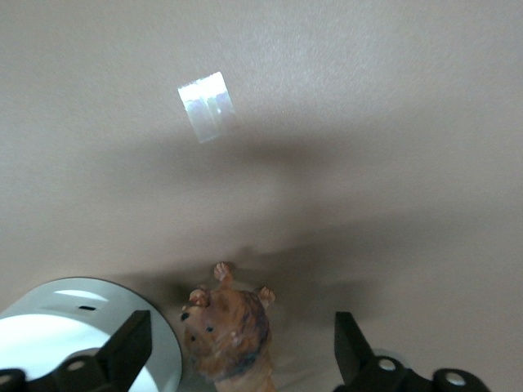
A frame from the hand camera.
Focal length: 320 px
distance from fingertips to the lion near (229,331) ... 44 millimeters
